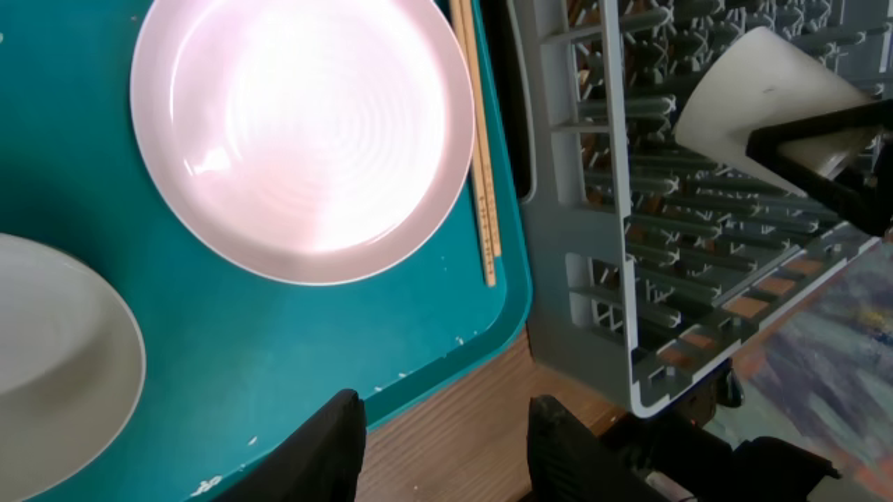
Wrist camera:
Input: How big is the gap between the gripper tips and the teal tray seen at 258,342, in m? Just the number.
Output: 0.215
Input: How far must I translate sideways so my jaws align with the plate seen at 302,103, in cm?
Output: 8.2 left
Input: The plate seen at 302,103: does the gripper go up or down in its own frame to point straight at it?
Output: up
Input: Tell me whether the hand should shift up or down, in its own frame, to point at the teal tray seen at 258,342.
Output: down
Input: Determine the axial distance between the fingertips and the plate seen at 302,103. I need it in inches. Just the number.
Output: 7.7
